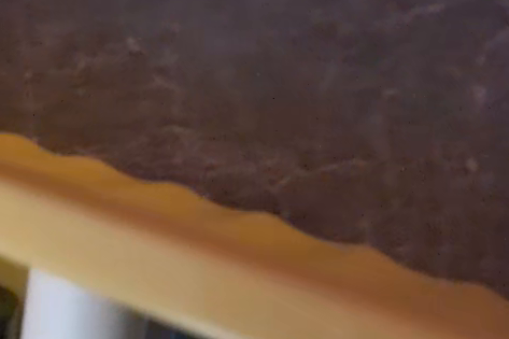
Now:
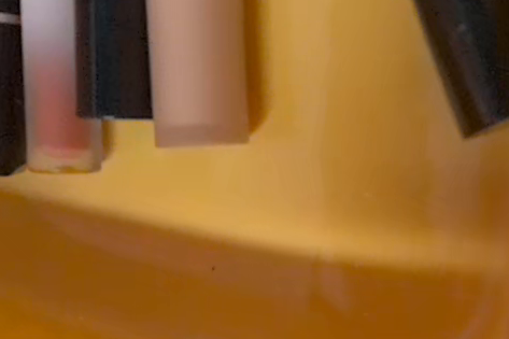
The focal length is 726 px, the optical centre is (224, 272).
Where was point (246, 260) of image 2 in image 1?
out of view
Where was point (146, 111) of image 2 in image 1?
out of view
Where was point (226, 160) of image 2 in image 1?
out of view
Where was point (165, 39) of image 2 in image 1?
out of view
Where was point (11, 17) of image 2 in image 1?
out of view
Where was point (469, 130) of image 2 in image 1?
out of view
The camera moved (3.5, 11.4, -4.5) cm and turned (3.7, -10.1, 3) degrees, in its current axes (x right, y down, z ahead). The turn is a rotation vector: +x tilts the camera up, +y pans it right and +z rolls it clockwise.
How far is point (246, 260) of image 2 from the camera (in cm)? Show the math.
Same point in image 1: out of view, so can't triangulate
Depth ≈ 17.2 cm
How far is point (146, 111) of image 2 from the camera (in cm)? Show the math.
Same point in image 1: out of view, so can't triangulate
Depth ≈ 16.4 cm
